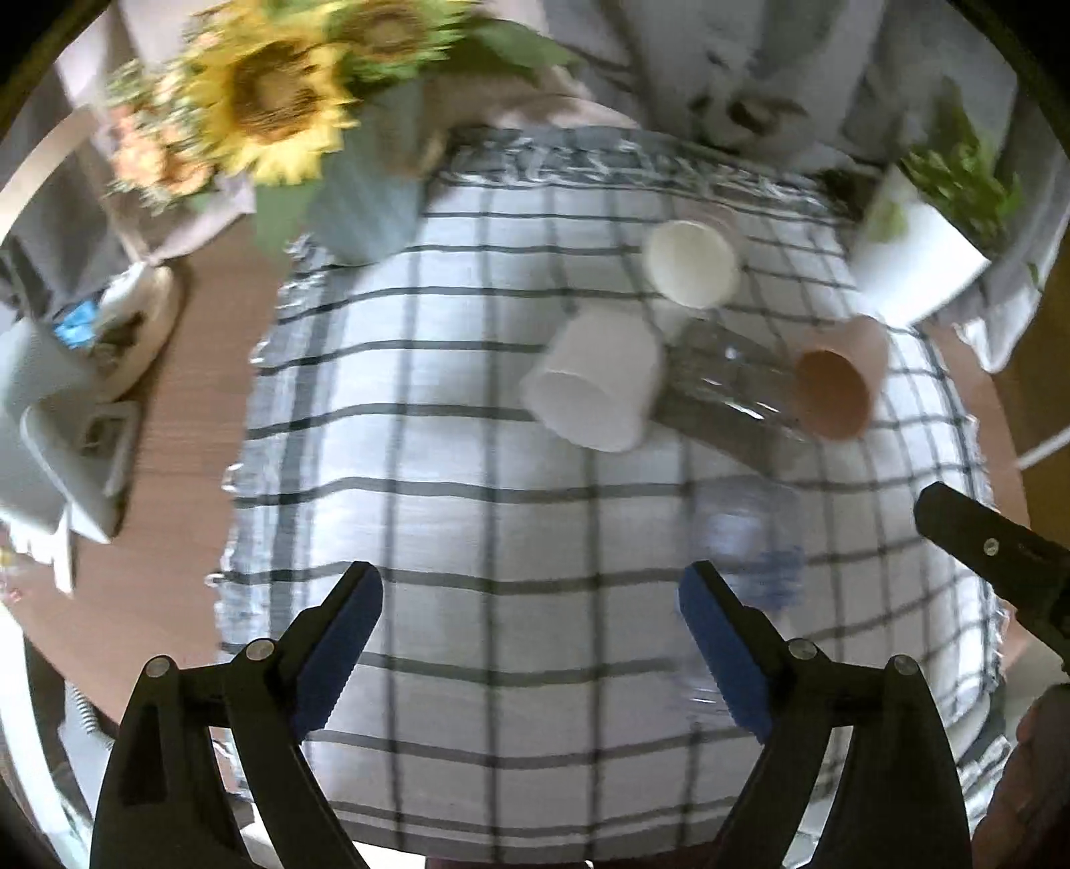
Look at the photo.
Question: Estimate depth: the cloth seen at (510, 698). Answer in a sentence.
Answer: Along the camera's viewing axis, the cloth seen at (510, 698) is 0.199 m out.

Question: gripper aperture needed for the white cup seen at (592, 390)? Answer in a sentence.
Answer: The white cup seen at (592, 390) is approximately 0.066 m in width.

Question: Range to the white cup seen at (592, 390)? Answer in a sentence.
Answer: The camera is separated from the white cup seen at (592, 390) by 0.199 m.

Question: Give the 3D distance separating the white cup seen at (592, 390) and the cloth seen at (510, 698). Answer in a sentence.
Answer: The distance separating the white cup seen at (592, 390) and the cloth seen at (510, 698) is roughly 0.171 m.

